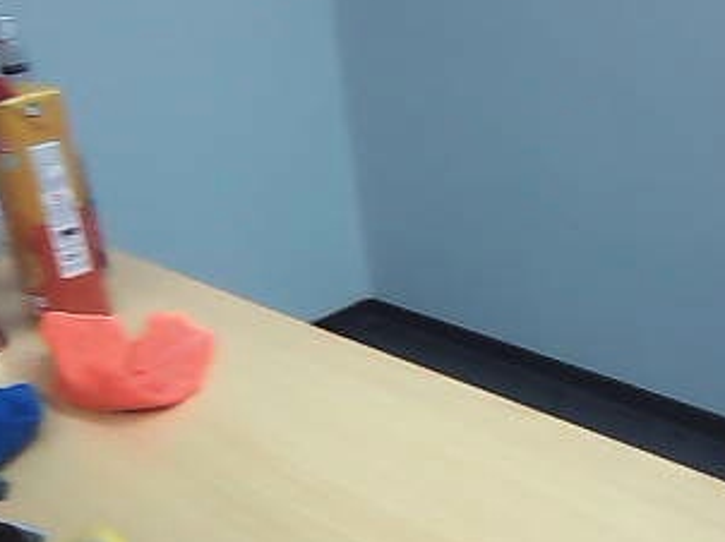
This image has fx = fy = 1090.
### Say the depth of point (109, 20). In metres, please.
Approx. 2.289 metres

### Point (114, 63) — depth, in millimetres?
Approx. 2322 millimetres

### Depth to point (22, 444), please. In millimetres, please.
Approx. 868 millimetres

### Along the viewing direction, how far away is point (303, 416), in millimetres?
Approx. 873 millimetres

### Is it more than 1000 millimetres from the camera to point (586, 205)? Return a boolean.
True

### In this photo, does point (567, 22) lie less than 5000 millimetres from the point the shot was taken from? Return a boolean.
True

